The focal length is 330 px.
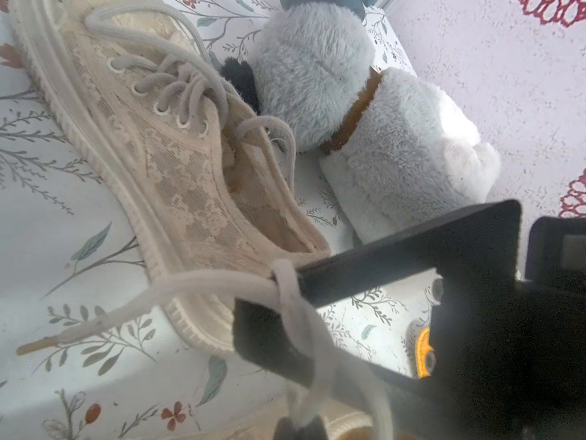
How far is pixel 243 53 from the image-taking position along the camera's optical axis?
1.073 feet

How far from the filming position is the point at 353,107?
0.869 ft

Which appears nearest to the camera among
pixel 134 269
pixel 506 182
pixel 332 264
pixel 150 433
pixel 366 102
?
pixel 332 264

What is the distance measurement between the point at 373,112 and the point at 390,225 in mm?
84

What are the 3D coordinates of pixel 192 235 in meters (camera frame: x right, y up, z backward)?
(-0.046, -0.007, -0.154)

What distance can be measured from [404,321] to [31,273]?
0.280 m

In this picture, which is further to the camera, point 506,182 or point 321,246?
point 506,182

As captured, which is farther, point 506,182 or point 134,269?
point 506,182

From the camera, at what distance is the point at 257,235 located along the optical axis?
0.155 meters

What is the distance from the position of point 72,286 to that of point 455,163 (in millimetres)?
254

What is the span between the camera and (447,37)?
23.95 inches

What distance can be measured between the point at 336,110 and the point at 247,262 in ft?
0.520

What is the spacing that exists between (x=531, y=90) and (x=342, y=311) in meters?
0.511

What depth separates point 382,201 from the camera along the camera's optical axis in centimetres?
26.0

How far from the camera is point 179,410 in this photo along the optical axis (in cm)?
16.9

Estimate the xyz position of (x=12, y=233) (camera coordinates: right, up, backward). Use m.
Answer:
(-0.131, -0.007, -0.162)

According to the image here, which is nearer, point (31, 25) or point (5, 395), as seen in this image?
point (5, 395)

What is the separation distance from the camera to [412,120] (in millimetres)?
255

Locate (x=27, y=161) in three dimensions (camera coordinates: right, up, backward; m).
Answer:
(-0.135, 0.028, -0.178)

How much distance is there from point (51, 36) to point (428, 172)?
0.763ft

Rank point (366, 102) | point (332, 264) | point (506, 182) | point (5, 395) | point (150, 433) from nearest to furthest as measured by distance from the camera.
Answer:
1. point (332, 264)
2. point (5, 395)
3. point (150, 433)
4. point (366, 102)
5. point (506, 182)

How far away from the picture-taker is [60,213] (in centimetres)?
17.6

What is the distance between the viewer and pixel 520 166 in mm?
565
